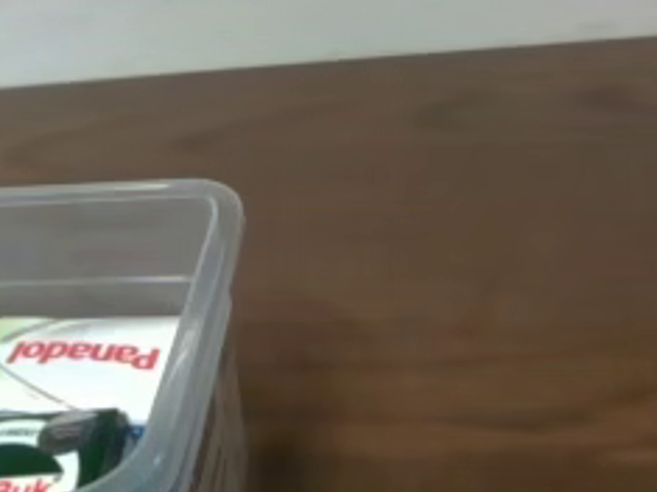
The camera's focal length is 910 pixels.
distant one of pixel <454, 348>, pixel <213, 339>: pixel <454, 348>
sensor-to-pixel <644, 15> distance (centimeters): 56.0
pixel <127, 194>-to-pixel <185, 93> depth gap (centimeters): 28.8
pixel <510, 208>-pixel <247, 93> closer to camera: pixel <510, 208>
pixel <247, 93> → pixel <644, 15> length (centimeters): 23.7
